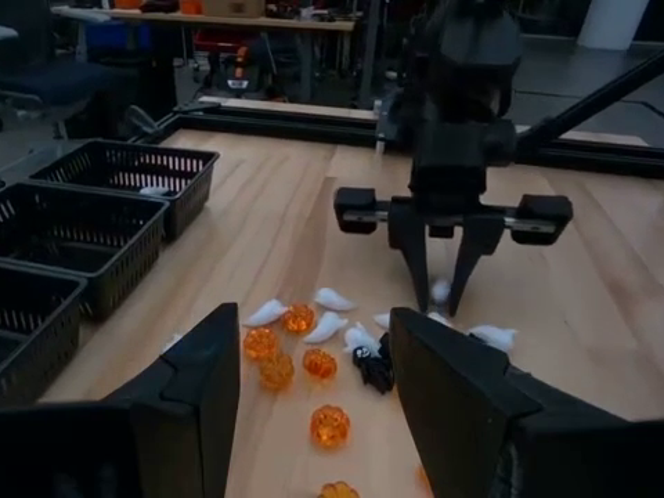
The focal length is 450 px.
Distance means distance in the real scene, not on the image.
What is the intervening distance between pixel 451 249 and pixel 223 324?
366 millimetres

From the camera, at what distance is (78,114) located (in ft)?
7.892

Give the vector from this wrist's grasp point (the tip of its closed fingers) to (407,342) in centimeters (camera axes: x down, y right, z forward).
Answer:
(0.0, 1.5, -1.4)

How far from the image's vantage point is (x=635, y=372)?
1.028ft

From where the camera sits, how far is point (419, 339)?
91mm

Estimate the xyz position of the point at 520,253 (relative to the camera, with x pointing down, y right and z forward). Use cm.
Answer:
(0.5, 17.4, 43.0)

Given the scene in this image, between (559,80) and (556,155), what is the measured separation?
12.706 feet

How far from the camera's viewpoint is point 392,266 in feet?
1.305

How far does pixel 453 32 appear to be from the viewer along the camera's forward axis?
13.61 inches

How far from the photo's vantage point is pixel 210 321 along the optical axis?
0.300 ft

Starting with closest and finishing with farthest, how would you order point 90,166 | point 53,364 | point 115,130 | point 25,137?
point 53,364 → point 90,166 → point 115,130 → point 25,137

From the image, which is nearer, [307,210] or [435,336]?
[435,336]

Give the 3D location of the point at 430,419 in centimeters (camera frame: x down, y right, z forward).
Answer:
(3.3, 1.9, 8.7)

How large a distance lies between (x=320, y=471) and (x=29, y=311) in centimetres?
22.1

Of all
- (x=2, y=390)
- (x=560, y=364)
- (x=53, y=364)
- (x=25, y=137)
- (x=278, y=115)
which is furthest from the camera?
(x=25, y=137)

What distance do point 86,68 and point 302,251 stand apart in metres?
2.430

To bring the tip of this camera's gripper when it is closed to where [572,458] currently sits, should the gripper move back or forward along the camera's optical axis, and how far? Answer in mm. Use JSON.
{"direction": "back", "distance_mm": 56}

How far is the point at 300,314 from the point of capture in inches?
12.94

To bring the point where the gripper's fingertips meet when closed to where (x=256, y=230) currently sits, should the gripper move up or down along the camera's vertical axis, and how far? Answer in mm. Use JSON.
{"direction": "up", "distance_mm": 38}

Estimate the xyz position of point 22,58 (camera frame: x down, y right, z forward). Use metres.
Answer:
(-0.930, -1.508, 2.060)

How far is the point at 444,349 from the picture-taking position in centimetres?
8.5

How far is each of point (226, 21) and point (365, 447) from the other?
2555 mm

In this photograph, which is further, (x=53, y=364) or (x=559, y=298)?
(x=559, y=298)

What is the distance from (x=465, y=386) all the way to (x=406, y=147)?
58.5cm

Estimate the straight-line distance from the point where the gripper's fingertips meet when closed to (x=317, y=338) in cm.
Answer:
20.6

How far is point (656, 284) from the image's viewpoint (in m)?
0.404

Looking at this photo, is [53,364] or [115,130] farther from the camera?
[115,130]
